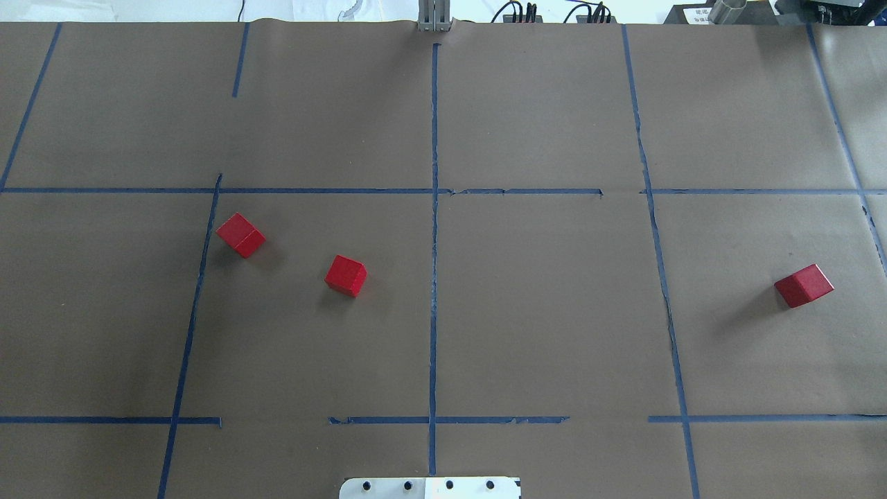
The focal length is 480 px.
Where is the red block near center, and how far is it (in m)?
(346, 275), 0.788 m
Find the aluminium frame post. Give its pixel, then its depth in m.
(433, 16), 0.989 m
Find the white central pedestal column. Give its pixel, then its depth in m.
(371, 487), 0.711 m
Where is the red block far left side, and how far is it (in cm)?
(246, 239), 80.7 cm
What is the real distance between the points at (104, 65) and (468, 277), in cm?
86.1
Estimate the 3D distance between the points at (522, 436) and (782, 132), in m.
0.771
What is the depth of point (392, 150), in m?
0.933
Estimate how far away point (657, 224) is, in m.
0.883
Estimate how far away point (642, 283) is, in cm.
84.2
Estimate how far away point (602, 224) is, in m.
0.882
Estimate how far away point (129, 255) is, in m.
0.851
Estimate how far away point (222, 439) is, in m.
0.743
